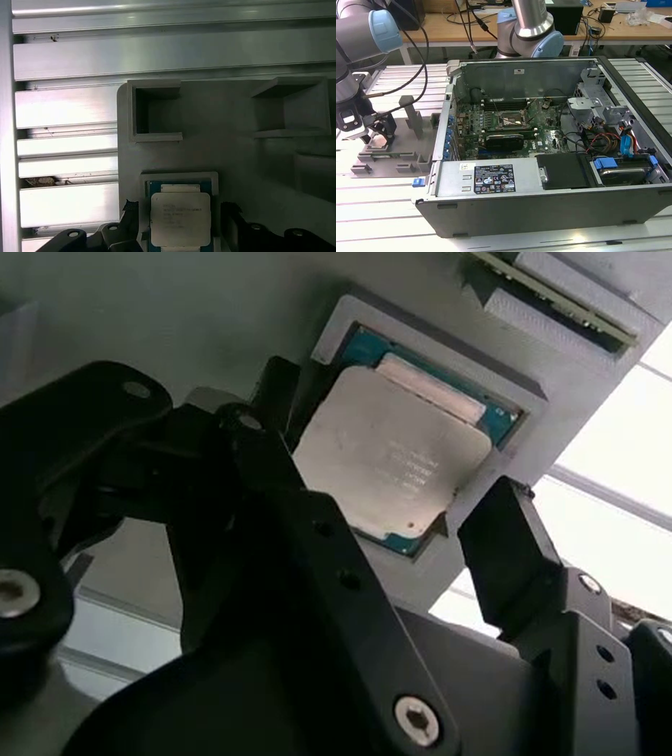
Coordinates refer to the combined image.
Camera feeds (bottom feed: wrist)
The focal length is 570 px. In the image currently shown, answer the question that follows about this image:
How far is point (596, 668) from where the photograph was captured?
0.089 m

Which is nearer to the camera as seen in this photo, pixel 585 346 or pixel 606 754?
pixel 606 754

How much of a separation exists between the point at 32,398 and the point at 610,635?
10.6 cm

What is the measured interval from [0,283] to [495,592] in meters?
0.142

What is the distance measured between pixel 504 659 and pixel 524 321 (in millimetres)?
67

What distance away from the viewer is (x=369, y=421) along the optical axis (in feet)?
0.456

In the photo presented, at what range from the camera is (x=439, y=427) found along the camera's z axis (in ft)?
0.455

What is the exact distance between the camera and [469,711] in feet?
0.255

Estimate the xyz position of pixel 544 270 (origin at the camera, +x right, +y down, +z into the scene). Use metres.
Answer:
(0.041, -0.046, 0.108)

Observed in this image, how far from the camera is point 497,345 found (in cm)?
14.0

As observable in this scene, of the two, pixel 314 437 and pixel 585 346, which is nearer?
pixel 585 346

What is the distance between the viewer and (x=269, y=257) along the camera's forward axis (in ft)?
0.436

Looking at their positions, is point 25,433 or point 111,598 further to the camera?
point 111,598

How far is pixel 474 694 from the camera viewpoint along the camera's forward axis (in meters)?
0.081

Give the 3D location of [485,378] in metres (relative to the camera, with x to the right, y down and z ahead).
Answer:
(0.036, -0.030, 0.134)

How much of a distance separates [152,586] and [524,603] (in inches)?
5.00

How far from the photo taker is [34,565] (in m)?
0.066
